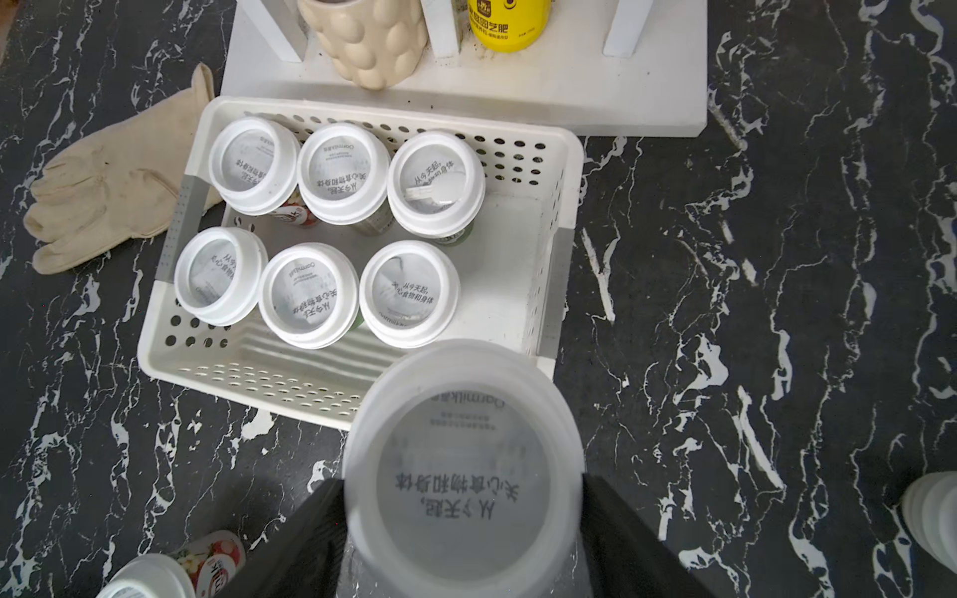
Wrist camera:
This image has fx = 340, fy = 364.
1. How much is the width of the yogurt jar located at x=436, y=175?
It's about 2.7 in across.
